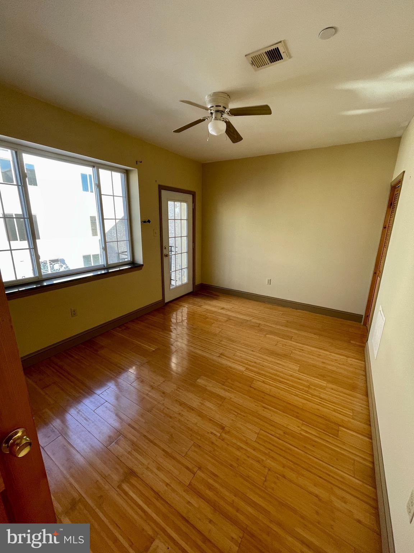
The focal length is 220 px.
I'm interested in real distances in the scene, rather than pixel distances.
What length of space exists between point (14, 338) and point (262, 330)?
10.0 feet

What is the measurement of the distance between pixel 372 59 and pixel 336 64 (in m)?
0.22

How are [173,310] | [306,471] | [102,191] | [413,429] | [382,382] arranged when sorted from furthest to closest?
[173,310]
[102,191]
[382,382]
[306,471]
[413,429]

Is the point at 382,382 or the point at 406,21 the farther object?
the point at 382,382

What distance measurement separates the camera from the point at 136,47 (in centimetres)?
145

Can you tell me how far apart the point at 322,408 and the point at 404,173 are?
256 centimetres

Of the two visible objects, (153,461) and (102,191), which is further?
(102,191)

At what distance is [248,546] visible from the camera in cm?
109

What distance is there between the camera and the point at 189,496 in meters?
1.28

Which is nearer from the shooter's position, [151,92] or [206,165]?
[151,92]

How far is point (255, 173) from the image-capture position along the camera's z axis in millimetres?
3916

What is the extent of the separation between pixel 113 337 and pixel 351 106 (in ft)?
12.4

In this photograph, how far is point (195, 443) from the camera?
158cm

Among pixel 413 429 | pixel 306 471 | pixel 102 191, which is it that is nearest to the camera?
pixel 413 429

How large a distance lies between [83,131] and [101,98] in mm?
606

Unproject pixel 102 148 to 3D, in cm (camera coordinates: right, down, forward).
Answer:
(-130, -159, 269)

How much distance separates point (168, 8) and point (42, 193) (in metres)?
2.10

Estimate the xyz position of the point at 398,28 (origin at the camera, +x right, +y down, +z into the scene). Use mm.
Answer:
(1111, -1439, 1249)

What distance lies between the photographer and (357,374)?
2.34 meters

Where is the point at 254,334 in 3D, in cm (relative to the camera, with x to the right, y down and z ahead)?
(69, 84, 310)

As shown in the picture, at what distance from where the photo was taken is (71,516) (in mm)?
1172

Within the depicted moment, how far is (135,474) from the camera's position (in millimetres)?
1380

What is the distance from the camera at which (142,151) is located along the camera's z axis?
3170 millimetres
